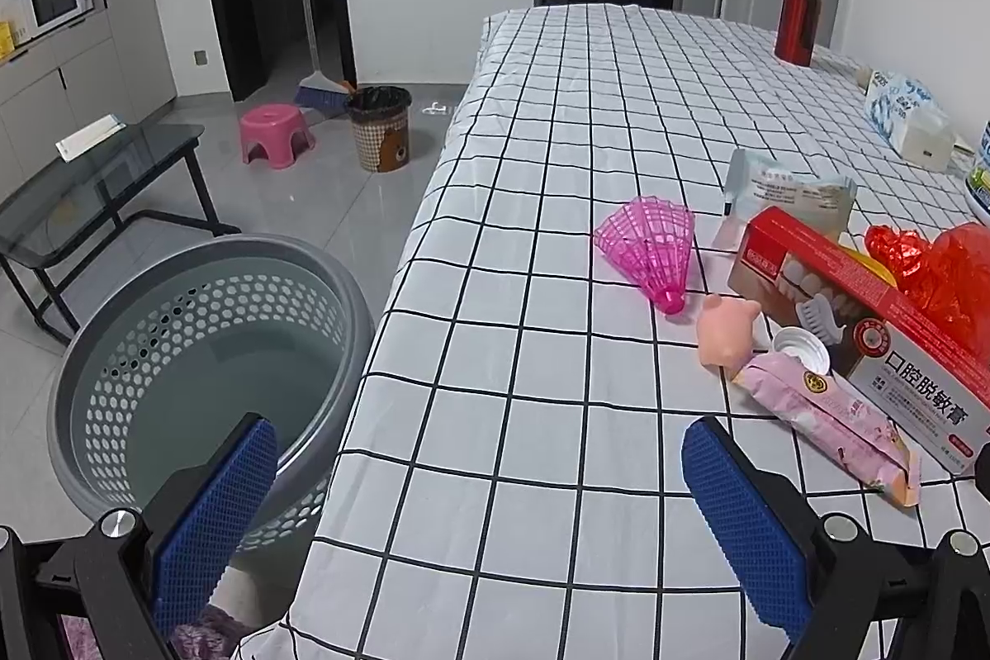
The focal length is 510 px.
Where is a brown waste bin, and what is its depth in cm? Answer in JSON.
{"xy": [380, 130], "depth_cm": 176.2}
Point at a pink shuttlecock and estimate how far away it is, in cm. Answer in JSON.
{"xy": [651, 254], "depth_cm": 29.5}
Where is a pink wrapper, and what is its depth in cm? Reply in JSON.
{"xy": [828, 427], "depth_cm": 20.5}
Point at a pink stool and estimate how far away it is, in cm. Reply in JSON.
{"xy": [275, 134], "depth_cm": 187.7}
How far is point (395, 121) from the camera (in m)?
1.765
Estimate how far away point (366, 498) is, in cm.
20.9
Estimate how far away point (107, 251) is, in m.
1.576
